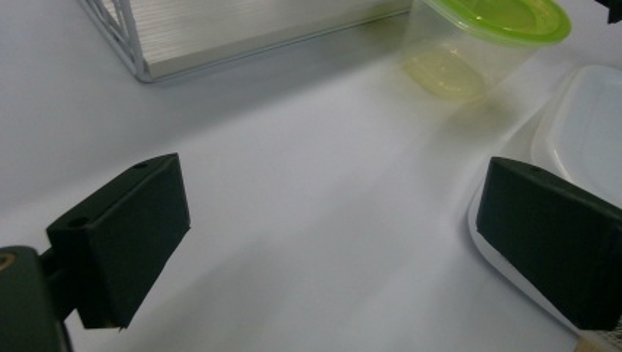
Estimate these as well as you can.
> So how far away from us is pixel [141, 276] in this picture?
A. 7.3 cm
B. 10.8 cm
A.
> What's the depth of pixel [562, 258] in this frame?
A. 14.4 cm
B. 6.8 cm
B.
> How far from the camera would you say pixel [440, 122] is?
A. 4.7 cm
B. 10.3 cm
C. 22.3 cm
C.
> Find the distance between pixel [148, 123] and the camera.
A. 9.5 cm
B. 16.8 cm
B.
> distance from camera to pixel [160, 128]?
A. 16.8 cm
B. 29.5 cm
A.
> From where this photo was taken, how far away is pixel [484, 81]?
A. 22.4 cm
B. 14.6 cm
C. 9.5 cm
A.
